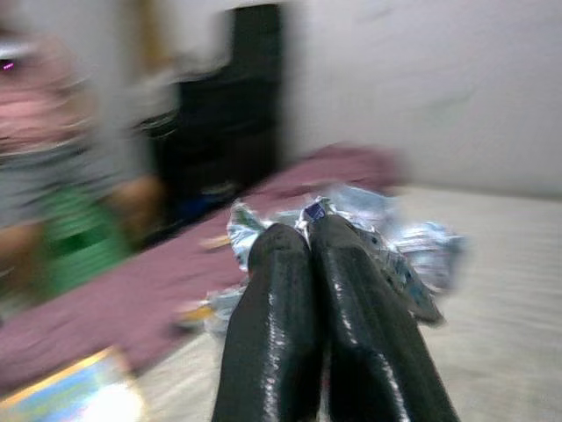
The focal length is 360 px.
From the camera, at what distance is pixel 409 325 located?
0.206 feet

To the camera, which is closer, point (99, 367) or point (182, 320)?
point (99, 367)

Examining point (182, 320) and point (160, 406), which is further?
point (182, 320)

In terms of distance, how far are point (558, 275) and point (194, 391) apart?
846 mm

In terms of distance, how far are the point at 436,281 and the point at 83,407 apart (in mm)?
603

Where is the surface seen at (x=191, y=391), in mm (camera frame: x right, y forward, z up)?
(-142, 571, -293)

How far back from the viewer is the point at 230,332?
0.215 ft

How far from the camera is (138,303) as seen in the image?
30.03 inches

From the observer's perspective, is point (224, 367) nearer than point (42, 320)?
Yes

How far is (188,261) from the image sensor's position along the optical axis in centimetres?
88.9

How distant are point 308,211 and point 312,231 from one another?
0.066 ft

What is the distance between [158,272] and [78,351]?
261 millimetres

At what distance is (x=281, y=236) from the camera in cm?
8.2

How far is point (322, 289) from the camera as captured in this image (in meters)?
0.069

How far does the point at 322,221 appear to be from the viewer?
95mm

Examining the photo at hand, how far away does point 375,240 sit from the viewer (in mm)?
111

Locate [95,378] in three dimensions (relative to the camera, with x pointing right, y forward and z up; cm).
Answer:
(-30.0, 57.6, -27.4)
